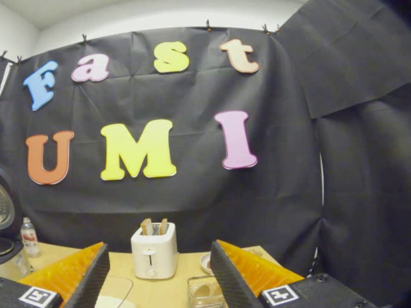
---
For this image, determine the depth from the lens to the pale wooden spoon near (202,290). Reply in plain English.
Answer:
Around 34.0 cm.
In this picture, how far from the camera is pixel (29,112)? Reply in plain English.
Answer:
80.4 cm or so.
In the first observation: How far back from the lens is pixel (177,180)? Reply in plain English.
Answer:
I'd say 87.3 cm.
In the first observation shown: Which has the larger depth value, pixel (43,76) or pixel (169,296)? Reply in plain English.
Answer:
Pixel (43,76).
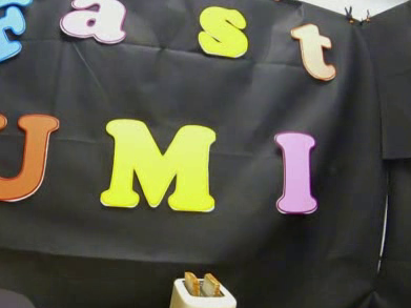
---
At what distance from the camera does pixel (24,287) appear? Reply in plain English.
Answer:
Roughly 77.9 cm.
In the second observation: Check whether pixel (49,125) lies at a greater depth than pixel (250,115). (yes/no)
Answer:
no
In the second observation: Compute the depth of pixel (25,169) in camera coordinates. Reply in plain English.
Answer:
The depth is 85.4 cm.
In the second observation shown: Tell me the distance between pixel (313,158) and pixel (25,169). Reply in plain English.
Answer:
About 87.7 cm, straight-line.
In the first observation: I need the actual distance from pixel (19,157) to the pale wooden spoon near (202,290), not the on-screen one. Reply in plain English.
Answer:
Roughly 109.2 cm.
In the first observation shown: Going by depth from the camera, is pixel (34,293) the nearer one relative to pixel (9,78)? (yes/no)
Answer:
yes
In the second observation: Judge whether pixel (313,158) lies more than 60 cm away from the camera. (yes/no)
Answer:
yes
